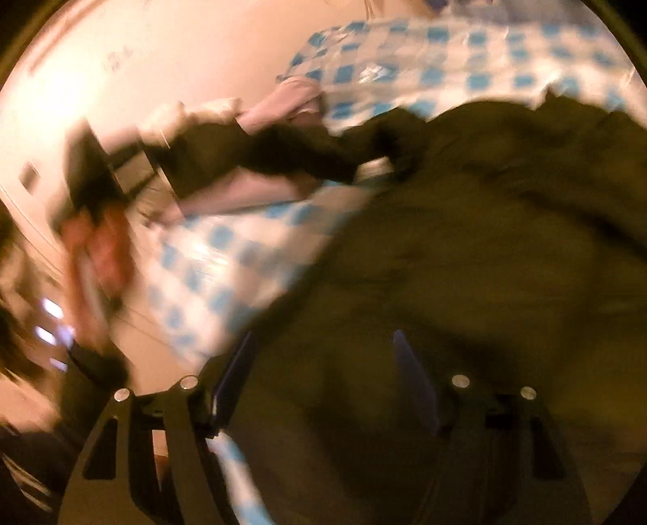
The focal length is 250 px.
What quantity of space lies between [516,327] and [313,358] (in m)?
0.154

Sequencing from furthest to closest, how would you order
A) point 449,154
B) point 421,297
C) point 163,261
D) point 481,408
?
point 163,261 > point 449,154 > point 421,297 > point 481,408

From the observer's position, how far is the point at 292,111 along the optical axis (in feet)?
1.669

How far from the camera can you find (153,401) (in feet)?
0.221

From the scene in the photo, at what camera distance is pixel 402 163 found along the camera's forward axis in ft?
0.930

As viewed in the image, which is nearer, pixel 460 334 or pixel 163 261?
pixel 460 334

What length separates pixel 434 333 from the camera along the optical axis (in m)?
0.150

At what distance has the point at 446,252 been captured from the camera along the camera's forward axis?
17.7 centimetres

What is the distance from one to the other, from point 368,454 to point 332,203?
0.382 m

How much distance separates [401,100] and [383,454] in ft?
1.988

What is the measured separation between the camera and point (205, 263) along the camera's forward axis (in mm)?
524

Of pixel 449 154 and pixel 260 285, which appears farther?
pixel 260 285

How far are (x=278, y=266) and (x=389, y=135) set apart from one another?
0.897 ft

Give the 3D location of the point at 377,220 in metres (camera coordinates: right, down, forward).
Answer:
(0.055, -0.054, 0.253)

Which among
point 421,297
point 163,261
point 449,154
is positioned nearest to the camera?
point 421,297

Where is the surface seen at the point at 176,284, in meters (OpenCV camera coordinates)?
(-0.379, 0.032, 0.563)

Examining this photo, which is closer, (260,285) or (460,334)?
(460,334)

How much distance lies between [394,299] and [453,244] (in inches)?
2.54

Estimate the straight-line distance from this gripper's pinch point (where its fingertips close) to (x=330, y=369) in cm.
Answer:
6.1

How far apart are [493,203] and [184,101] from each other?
0.980 metres

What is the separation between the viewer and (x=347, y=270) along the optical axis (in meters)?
0.249

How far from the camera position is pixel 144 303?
0.778 m

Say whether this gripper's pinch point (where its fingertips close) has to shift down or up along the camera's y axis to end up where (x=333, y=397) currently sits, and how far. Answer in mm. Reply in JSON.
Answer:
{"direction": "down", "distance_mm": 52}

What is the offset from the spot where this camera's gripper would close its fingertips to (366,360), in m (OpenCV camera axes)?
(0.029, 0.026, 0.037)

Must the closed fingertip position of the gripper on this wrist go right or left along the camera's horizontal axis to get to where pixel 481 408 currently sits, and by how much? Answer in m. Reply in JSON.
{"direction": "right", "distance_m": 0.050}

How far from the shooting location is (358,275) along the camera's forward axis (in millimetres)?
238

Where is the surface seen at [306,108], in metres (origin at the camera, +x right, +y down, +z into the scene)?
(-0.044, -0.414, 0.532)
